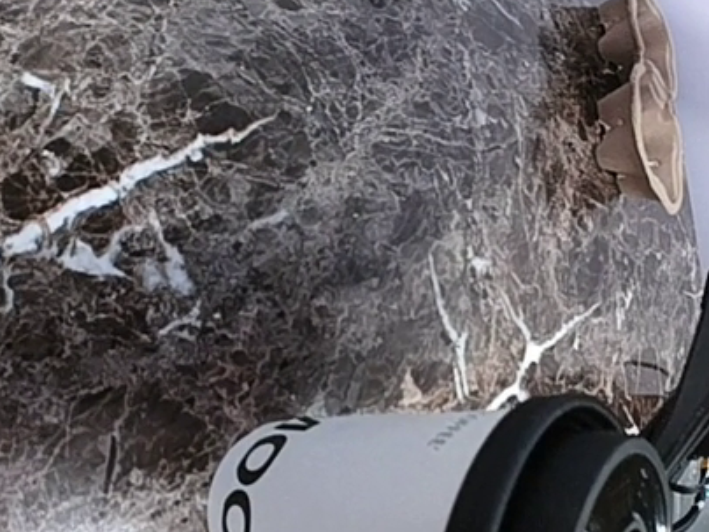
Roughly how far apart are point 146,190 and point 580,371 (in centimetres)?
29.3

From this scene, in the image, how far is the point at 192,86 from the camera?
0.634 feet

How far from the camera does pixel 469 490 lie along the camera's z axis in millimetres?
104

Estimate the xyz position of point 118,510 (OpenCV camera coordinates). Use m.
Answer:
(-0.071, 0.070, 0.159)

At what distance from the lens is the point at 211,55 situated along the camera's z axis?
7.86 inches

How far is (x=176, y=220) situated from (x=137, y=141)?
0.028 metres

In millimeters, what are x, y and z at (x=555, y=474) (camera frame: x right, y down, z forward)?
(38, 39, 104)

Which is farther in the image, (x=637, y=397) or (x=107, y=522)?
(x=637, y=397)

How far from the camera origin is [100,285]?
0.545 ft

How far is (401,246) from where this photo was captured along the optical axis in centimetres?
25.7

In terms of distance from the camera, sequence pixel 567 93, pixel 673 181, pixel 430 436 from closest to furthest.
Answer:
pixel 430 436, pixel 567 93, pixel 673 181

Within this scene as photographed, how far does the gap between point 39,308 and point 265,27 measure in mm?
131

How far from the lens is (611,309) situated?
408 mm

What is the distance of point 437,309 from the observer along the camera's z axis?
270 mm

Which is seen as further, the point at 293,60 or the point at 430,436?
the point at 293,60

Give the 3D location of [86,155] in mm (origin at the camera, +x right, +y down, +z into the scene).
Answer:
(-80, -33, 166)

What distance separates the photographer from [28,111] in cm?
15.4

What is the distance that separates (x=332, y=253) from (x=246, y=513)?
106 mm

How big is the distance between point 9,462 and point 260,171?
4.95 inches

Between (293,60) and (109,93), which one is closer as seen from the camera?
(109,93)

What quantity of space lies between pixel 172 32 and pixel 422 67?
13.2 centimetres

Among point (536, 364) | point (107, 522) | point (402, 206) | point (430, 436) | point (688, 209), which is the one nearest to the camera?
point (430, 436)

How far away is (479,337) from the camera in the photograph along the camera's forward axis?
0.949 ft
